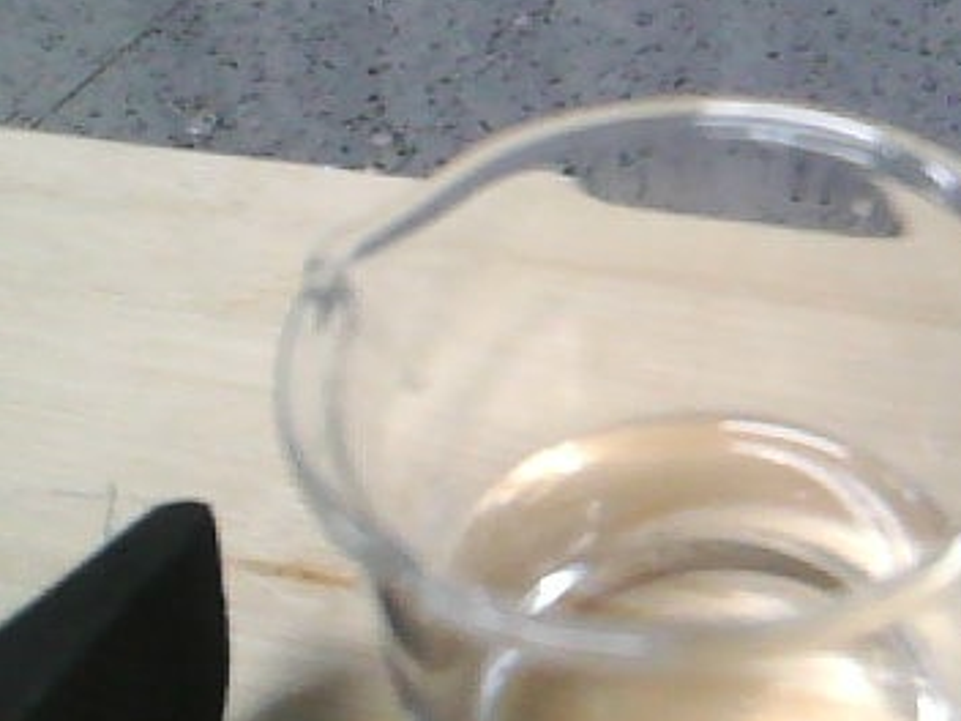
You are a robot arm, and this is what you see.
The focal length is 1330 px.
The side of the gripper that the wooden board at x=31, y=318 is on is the left.
